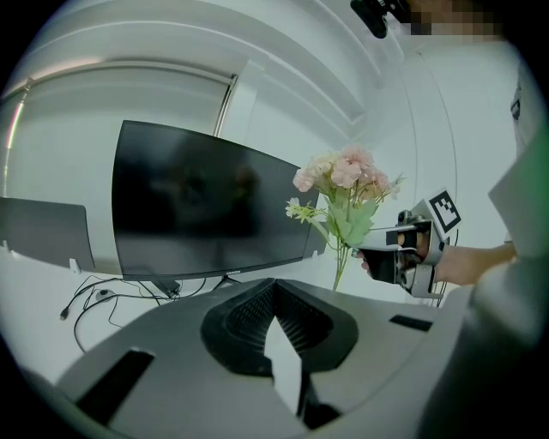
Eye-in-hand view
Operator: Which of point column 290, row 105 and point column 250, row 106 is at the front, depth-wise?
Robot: Point column 250, row 106 is closer to the camera.
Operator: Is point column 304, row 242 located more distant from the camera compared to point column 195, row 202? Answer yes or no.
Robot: yes
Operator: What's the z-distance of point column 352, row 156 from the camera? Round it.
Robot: 15 cm from the camera.
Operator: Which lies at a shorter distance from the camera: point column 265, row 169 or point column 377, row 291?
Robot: Looks like point column 265, row 169.
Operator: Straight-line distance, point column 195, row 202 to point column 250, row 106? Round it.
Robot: About 51 cm.
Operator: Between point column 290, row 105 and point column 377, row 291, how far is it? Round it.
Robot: About 109 cm apart.
